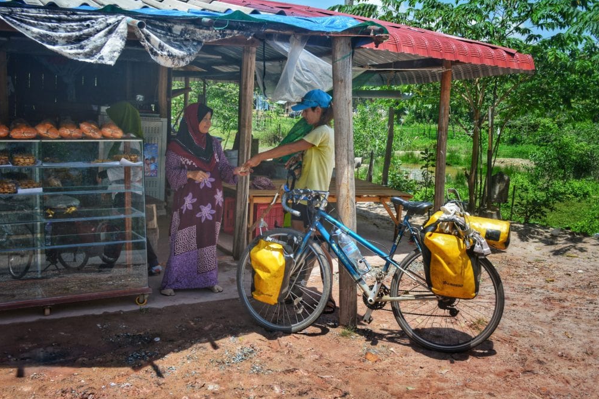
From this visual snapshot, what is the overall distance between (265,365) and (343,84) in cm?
239

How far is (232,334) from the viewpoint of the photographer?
467 cm

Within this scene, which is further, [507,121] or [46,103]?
[507,121]

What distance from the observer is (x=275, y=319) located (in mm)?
5015

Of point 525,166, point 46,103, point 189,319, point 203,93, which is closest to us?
point 189,319

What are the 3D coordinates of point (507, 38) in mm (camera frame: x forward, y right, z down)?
(9600, 3596, -2786)

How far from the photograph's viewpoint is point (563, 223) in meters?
11.6

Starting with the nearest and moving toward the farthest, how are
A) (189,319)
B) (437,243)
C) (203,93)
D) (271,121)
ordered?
(437,243) < (189,319) < (203,93) < (271,121)

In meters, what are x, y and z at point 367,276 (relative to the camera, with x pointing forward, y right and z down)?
(6.21, 0.76, 0.86)

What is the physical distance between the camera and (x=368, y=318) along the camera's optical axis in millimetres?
4809

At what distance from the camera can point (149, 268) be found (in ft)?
20.0

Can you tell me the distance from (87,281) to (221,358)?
1.67 metres

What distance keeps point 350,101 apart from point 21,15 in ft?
8.39

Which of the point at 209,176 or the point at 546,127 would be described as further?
the point at 546,127

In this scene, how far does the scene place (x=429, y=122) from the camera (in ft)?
75.1

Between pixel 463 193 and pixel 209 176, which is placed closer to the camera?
pixel 209 176

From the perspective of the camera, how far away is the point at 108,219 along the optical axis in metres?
5.10

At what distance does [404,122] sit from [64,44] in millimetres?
29431

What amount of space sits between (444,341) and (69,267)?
343 centimetres

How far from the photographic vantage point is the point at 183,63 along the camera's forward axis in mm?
4317

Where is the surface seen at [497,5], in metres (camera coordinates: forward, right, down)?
(9.97, 3.56, -3.51)

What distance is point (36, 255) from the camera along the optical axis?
4950 millimetres

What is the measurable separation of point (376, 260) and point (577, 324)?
2630mm
